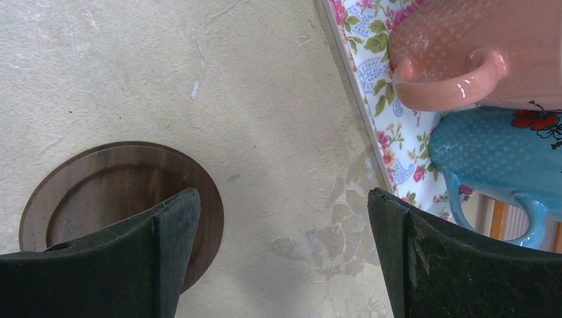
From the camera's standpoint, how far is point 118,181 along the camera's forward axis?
0.446 feet

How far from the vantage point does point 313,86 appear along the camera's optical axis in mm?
184

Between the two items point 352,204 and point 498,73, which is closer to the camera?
point 498,73

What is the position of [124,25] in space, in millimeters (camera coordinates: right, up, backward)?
(-75, 64, -131)

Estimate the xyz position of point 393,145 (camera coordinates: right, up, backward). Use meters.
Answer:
(0.083, 0.014, -0.224)

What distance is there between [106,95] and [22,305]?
104 mm

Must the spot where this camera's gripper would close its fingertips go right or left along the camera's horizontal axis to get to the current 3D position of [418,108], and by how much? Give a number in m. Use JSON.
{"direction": "right", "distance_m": 0.068}

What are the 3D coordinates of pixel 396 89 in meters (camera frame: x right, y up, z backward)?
(0.060, 0.041, -0.156)

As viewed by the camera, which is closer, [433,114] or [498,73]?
[498,73]

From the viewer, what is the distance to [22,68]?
0.385 ft

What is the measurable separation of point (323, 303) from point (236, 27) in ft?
0.66

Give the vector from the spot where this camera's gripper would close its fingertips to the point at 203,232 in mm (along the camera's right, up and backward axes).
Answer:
(-45, -24, -12)

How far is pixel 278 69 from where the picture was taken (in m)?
0.17

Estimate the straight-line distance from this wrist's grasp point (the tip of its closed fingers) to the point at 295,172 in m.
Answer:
0.04

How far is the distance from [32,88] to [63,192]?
0.05 m

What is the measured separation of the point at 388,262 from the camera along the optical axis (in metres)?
0.12

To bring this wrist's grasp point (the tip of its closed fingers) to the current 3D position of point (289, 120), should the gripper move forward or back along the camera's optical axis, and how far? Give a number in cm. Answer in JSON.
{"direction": "forward", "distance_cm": 3.1}

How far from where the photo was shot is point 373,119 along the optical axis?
194 millimetres

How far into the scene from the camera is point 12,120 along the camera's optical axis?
119mm

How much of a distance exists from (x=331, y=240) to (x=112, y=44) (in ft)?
0.59

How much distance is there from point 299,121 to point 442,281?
4.95 inches

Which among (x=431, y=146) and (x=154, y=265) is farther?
(x=431, y=146)

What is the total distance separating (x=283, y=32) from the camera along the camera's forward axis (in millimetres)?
169

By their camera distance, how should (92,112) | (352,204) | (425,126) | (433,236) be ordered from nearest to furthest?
1. (433,236)
2. (92,112)
3. (352,204)
4. (425,126)

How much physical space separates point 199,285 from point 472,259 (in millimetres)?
150

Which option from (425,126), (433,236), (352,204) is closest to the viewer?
(433,236)

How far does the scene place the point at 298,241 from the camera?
0.20 metres
